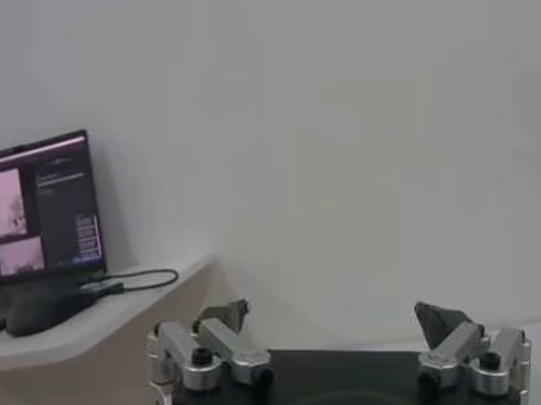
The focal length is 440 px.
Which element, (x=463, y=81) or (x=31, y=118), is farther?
(x=31, y=118)

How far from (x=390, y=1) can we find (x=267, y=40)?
20.2 cm

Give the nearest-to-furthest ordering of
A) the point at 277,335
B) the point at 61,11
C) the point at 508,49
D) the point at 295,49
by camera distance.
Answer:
1. the point at 508,49
2. the point at 295,49
3. the point at 277,335
4. the point at 61,11

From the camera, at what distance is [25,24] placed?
0.851 m

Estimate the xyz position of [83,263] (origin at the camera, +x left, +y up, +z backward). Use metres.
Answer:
(0.328, -0.108, -0.809)

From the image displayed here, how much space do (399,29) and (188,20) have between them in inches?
13.91

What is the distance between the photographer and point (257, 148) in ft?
2.433

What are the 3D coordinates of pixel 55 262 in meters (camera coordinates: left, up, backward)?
(0.383, -0.107, -0.827)

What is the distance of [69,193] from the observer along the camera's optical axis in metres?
0.820

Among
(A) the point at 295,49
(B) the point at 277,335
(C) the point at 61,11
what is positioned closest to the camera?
(A) the point at 295,49

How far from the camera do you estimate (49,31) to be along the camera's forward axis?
2.746ft

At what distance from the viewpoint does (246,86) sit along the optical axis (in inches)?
28.99

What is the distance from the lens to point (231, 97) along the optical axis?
746mm

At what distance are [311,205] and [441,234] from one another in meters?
0.214

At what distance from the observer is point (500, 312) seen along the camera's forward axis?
647 millimetres

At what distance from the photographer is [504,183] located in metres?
0.630

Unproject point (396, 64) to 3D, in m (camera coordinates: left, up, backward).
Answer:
(-0.197, 0.214, -0.661)

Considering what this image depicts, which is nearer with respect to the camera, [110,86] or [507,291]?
[507,291]

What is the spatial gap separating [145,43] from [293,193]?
36.8 cm

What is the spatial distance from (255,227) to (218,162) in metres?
0.129

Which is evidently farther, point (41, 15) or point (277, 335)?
point (41, 15)

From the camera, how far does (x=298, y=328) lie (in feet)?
2.463

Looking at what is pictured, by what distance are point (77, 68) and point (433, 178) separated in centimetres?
65.7
